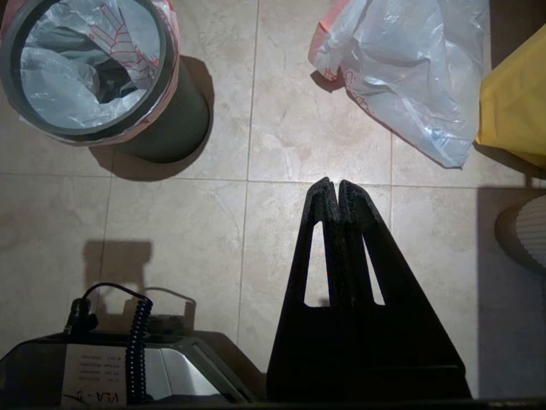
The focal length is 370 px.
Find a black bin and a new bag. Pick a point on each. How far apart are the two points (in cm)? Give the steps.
Black bin: pixel (184, 124), depth ~ 69.3 cm
New bag: pixel (417, 73), depth ~ 64.4 cm
Difference across the image ~ 43.3 cm
Depth difference = 69.3 - 64.4 = 4.9 cm
Distance = sqrt(difference across the image**2 + depth difference**2) = sqrt(43.3**2 + 4.9**2) = 43.6 cm
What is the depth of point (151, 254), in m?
0.775
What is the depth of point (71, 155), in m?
0.814
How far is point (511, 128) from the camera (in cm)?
63.7
